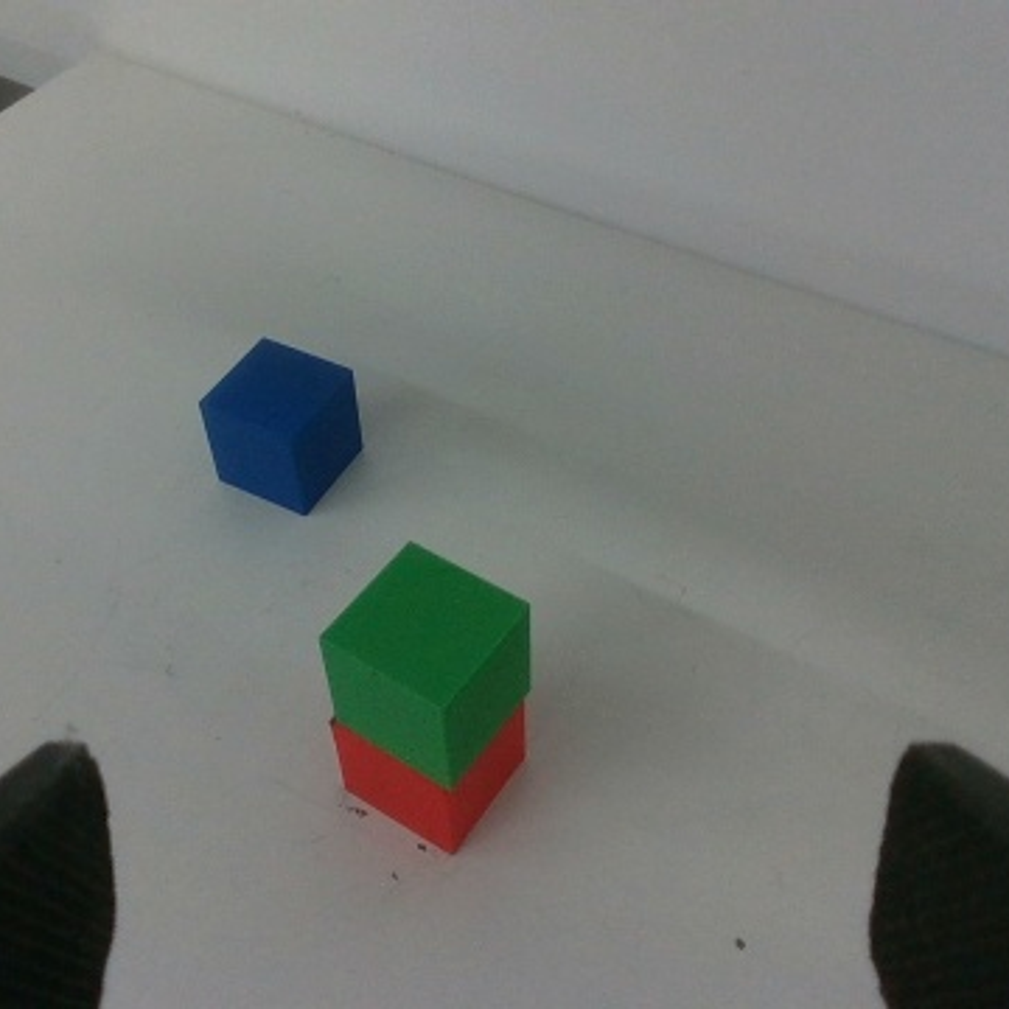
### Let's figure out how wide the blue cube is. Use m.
0.074

